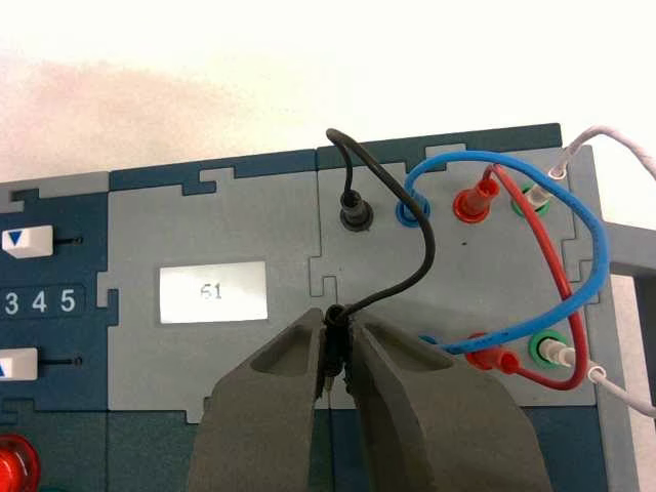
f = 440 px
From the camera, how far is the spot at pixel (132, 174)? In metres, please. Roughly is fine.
0.20 meters

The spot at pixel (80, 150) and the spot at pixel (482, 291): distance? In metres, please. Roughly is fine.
0.29 meters

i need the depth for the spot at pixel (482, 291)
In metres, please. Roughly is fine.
0.18 meters

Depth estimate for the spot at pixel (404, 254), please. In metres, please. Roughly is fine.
0.18 meters

